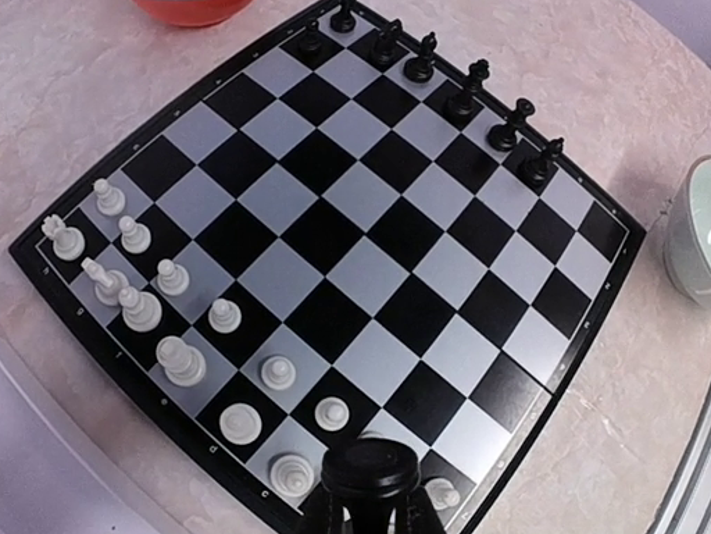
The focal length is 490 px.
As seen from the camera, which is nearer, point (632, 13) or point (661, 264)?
point (661, 264)

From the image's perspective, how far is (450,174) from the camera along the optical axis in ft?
0.919

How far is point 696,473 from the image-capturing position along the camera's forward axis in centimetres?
25.8

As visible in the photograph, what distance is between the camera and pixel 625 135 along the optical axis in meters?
0.346

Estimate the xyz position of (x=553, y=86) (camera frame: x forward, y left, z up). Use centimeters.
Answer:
(34.8, -15.6, 14.2)

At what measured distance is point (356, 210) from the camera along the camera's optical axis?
0.262 meters

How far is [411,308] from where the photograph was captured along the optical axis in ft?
0.817

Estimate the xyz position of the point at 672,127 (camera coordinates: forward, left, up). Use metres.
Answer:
(0.365, -0.284, 0.125)

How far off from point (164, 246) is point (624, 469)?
29.6 centimetres

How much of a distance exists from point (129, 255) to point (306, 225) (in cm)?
9.4

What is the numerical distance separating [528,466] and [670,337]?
14.4 centimetres

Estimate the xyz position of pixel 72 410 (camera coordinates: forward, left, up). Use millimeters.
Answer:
(218, 146, -74)

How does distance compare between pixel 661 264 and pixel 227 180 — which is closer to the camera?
pixel 227 180

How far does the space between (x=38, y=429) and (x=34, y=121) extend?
19.5 centimetres

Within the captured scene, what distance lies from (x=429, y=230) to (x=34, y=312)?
0.738 ft

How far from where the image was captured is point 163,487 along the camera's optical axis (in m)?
0.214

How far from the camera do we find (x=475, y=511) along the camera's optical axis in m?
0.220

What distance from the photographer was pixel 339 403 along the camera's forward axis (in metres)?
0.222

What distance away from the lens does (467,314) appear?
25.3 cm

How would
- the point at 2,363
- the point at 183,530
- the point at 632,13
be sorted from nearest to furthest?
the point at 2,363
the point at 183,530
the point at 632,13

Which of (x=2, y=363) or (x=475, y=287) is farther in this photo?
(x=475, y=287)

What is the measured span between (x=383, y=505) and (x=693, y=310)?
0.331 metres

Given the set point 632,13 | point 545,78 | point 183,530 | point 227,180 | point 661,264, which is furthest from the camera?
point 632,13
